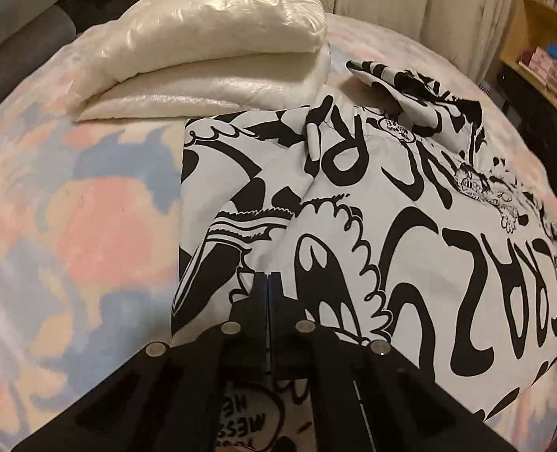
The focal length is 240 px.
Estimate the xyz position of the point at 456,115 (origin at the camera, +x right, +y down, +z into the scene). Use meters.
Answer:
(0.269, -0.162, 0.266)

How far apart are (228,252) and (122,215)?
0.293ft

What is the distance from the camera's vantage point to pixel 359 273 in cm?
15.0

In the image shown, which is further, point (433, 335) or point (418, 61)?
point (418, 61)

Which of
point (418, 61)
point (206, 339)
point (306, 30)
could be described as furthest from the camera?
point (418, 61)

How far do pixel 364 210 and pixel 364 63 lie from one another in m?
0.260

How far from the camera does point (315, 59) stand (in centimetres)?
23.3

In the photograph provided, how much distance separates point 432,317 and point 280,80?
253mm

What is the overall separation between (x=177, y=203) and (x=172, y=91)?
137mm

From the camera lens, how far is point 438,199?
0.633 feet

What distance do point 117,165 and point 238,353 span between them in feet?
0.628

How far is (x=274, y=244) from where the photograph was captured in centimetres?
14.9

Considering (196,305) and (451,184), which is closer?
(196,305)

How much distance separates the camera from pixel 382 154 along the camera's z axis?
21.3 centimetres

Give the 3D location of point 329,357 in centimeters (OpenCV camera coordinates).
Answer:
(1.6, 4.1, 6.7)

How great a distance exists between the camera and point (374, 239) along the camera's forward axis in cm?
16.4

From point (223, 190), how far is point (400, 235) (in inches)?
5.27

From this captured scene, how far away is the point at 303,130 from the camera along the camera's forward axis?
212mm

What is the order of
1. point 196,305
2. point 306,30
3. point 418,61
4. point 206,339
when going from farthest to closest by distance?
1. point 418,61
2. point 306,30
3. point 196,305
4. point 206,339

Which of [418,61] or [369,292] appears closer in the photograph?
[369,292]

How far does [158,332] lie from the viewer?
116mm

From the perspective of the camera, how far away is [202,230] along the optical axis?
0.152 m

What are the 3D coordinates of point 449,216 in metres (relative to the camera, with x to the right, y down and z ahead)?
(0.156, -0.007, 0.183)
